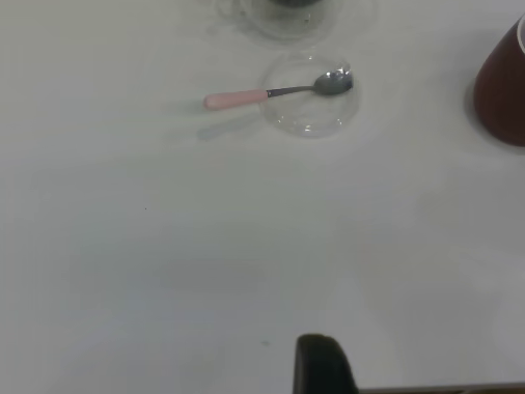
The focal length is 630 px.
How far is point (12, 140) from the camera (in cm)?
55.1
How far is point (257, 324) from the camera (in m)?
0.479
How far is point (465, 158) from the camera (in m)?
0.538
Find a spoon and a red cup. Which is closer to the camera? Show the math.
Spoon: pixel (334, 82), depth: about 56.6 cm
Red cup: pixel (500, 81), depth: about 50.2 cm
Comparison: 50.2 < 56.6
Answer: red cup
